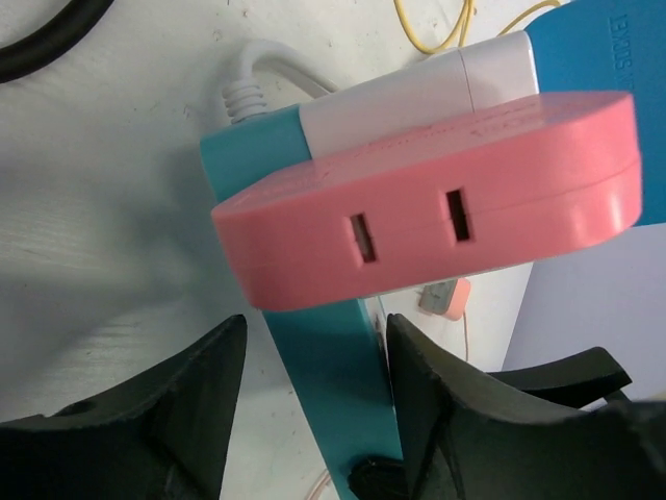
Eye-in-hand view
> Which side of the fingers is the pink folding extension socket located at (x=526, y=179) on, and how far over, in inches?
The TCP must translate sideways to align with the pink folding extension socket located at (x=526, y=179), by 1.6 inches right.
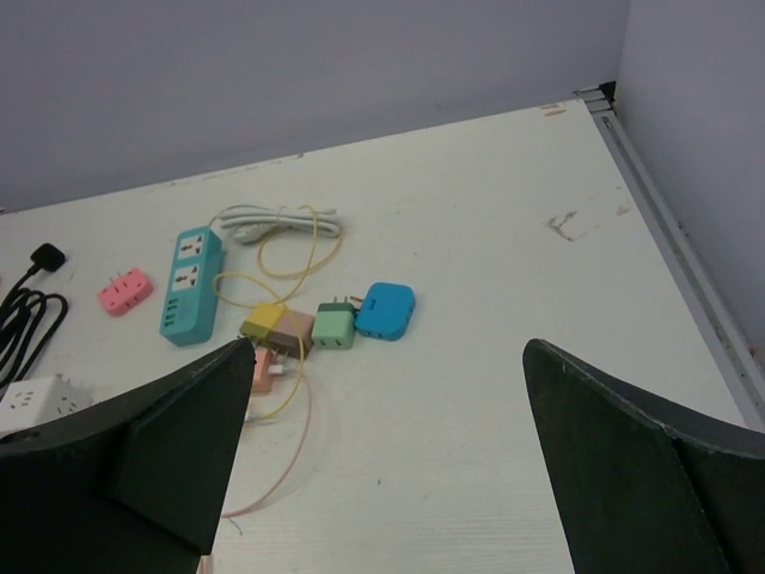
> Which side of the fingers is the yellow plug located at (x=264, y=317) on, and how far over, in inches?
The TCP must translate sideways to align with the yellow plug located at (x=264, y=317), by 5.6 inches left.
